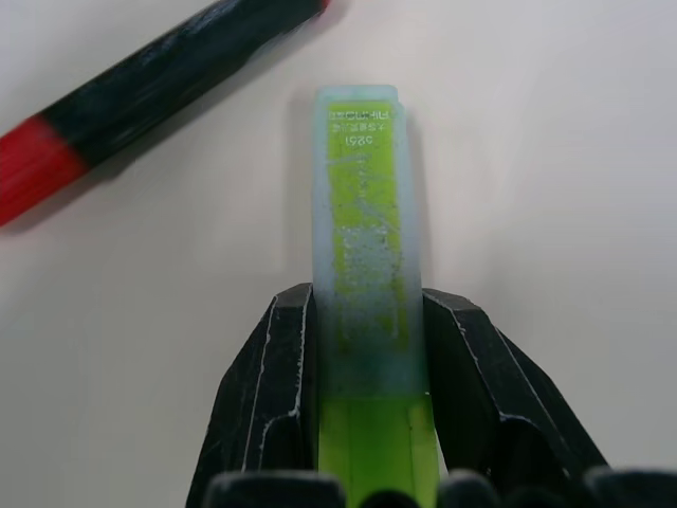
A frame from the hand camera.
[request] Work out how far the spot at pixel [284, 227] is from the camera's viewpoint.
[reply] roughly 0.113 metres
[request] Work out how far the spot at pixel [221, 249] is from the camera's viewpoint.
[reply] roughly 0.111 metres
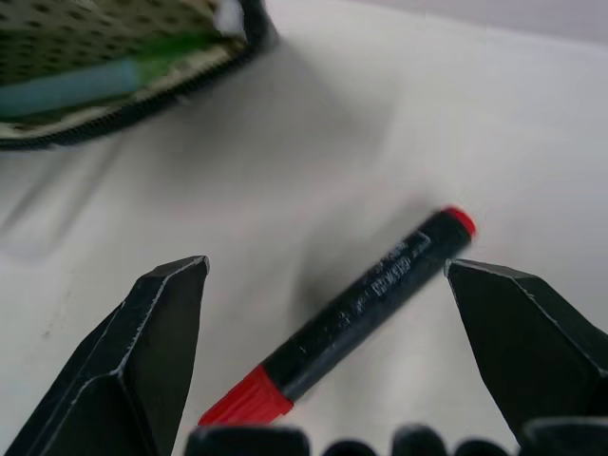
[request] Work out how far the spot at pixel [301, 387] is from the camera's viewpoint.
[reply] roughly 0.133 metres
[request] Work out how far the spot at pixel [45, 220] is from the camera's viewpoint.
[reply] roughly 0.181 metres
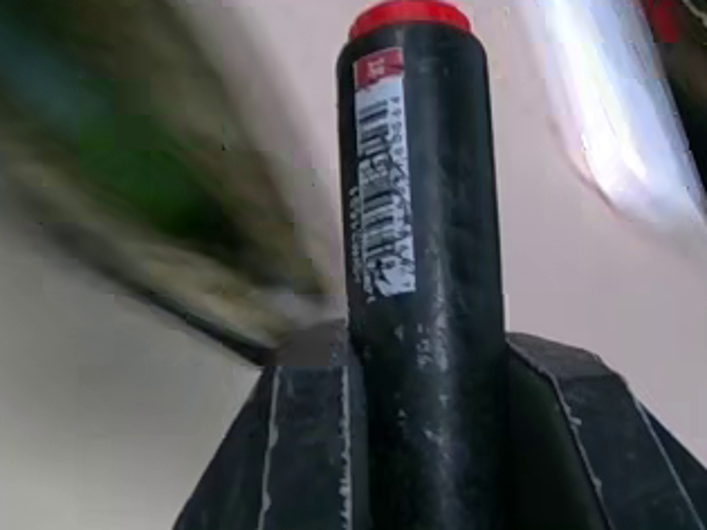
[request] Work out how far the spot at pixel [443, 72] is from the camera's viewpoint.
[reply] roughly 0.103 metres
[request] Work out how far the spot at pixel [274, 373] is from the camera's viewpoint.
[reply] roughly 0.086 metres
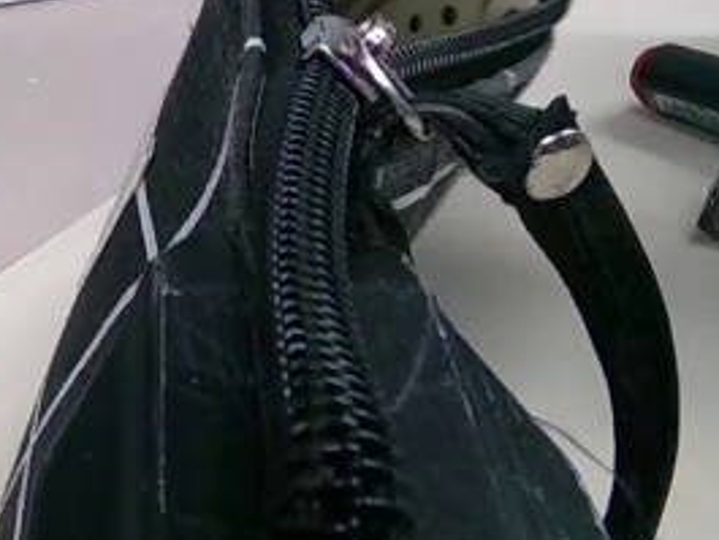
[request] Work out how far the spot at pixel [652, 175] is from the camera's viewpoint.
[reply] roughly 0.274 metres
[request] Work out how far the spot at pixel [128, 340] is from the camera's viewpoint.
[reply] roughly 0.069 metres
